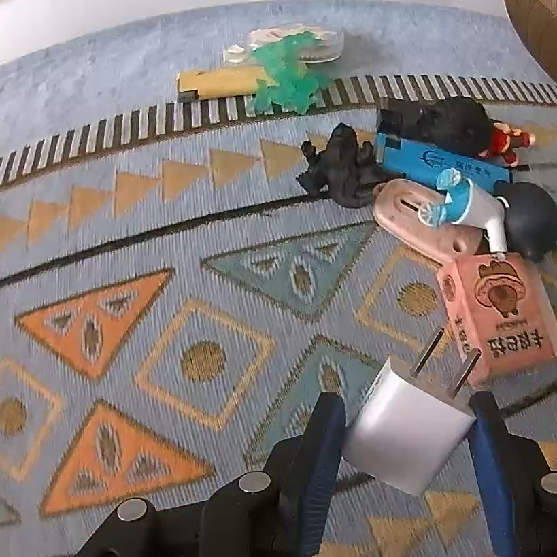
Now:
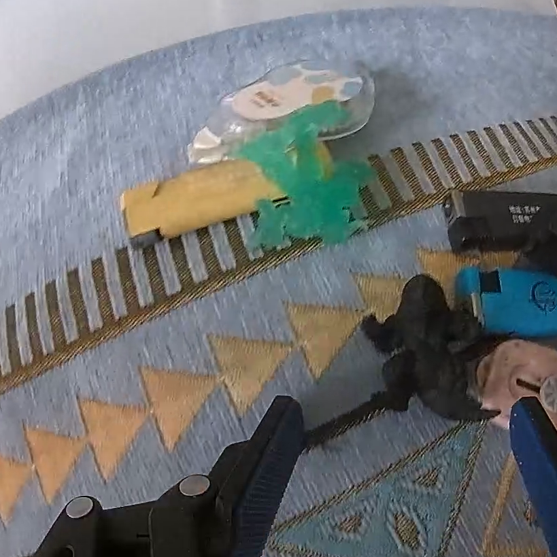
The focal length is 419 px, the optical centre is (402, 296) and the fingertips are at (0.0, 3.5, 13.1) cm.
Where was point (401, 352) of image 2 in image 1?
[320, 163]
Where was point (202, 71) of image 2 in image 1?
[238, 24]
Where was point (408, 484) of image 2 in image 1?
[311, 249]
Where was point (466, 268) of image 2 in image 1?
[378, 135]
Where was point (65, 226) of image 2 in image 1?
[134, 92]
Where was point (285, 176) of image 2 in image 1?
[276, 71]
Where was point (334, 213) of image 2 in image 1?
[302, 95]
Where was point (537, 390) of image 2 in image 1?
[416, 209]
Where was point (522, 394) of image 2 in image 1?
[404, 208]
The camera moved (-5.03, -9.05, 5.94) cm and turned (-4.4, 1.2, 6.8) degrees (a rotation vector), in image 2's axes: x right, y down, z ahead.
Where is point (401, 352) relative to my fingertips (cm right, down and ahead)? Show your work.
Same point in image 1: (320, 163)
Lens distortion: small
With the camera's turn undone = (320, 163) rotated by (4.4, -1.2, -6.8) degrees = (291, 138)
Disparity in y = 138 − 352 = -214 px
Pixels from centre = 138 − 296 = -158 px
Depth = (focal length × move down − pixels from centre × move ahead) / disparity = (419 × (-9.05) − (-158) × 5.94) / (-214) = (-3791.95 − (-938.52)) / (-214) = -2853.43 / (-214) = 13.3 cm
Right of the camera = (x − centre x) × depth / focal length = (401 − 402) × 13.3 / 419 = 0.0 cm
Down from the camera = (y − centre y) × depth / focal length = (352 − 296) × 13.3 / 419 = 1.8 cm
Offset = (right, down, depth) − fingertips = (0.0, 1.8, 13.3) − (0.0, 3.5, 13.1) = (0.0, -1.7, 0.2) cm
Between the fingers? maybe
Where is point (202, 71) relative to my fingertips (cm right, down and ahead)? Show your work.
Same point in image 1: (238, 24)
Lens distortion: too large to triangulate
Depth ≈ 15.6 cm
Right of the camera ≈ -9.2 cm
Down from the camera ≈ -10.4 cm
Offset = (right, down, depth) − fingertips = (-9.2, -10.4, 15.6) − (0.0, 3.5, 13.1) = (-9.2, -13.9, 2.5) cm
Between the fingers? no
